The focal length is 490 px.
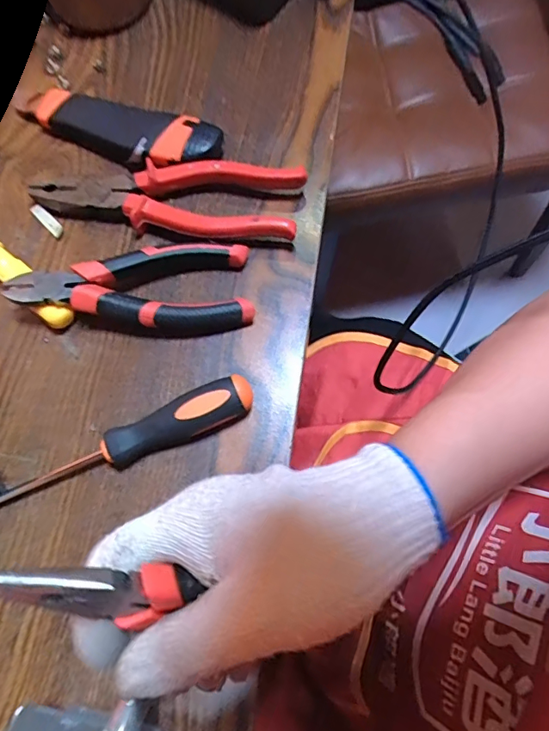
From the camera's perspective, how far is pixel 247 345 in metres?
0.33

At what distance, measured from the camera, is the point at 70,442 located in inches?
12.45

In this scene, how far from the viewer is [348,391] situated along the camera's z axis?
575 millimetres

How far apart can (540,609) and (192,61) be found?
0.46m

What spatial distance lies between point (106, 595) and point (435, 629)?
249 mm

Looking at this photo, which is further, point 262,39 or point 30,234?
point 262,39

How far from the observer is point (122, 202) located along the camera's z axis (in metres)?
0.34

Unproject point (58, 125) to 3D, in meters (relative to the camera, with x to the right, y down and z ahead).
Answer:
(-0.162, -0.180, 0.371)

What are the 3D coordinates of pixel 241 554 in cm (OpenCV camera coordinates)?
(-1.3, 7.3, 19.1)

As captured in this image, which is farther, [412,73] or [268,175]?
[412,73]

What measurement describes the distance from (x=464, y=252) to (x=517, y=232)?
0.12 m

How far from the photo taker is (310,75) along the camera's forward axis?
0.40m

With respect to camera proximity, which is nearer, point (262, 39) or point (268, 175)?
point (268, 175)

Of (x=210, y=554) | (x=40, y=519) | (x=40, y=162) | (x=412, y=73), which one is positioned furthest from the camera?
(x=412, y=73)

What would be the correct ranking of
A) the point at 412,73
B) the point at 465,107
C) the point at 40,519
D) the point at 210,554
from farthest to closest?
the point at 412,73 → the point at 465,107 → the point at 40,519 → the point at 210,554

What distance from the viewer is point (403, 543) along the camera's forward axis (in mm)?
199

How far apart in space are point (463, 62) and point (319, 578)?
1.451ft

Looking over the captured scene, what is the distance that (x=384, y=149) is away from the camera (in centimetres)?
81.9

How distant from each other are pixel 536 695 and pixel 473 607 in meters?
0.08

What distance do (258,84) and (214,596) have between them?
37.6 cm

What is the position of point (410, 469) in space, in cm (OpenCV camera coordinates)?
(5.9, 4.5, 21.3)

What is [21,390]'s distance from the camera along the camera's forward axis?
325 mm

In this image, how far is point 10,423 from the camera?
0.32 m
